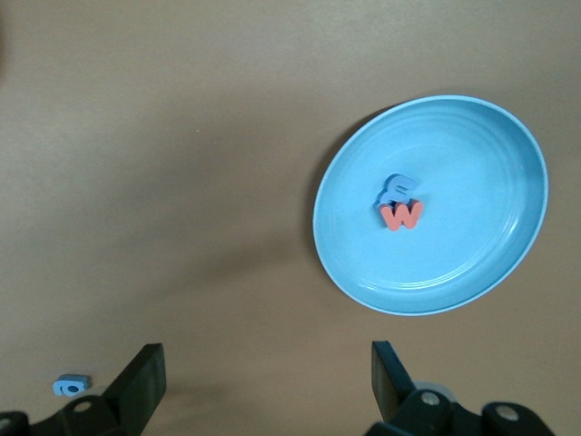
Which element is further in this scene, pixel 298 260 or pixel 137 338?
pixel 137 338

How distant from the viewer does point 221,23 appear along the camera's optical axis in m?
0.258

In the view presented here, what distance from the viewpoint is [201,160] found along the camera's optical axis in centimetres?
29.6

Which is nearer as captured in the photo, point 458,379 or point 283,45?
point 283,45

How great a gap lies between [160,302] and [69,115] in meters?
0.187

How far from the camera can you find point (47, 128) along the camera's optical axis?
0.928 ft

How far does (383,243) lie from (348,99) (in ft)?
0.434

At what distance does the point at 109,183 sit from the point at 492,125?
0.323 meters

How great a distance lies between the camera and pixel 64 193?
0.304m

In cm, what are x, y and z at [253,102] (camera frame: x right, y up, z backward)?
(-3.1, 9.4, -28.0)

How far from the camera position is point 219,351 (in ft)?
1.231

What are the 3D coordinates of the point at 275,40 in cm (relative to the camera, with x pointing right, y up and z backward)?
(-1.3, 13.5, -26.3)

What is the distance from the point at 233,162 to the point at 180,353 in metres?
0.219

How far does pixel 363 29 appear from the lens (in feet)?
0.860

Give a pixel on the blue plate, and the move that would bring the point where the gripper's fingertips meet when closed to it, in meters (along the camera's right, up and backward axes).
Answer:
(472, 154), offset (0.163, 0.115, -0.132)

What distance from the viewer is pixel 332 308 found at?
1.174 ft

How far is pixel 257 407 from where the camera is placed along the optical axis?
409 mm

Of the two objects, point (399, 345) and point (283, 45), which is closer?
point (283, 45)

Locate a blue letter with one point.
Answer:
[397,188]
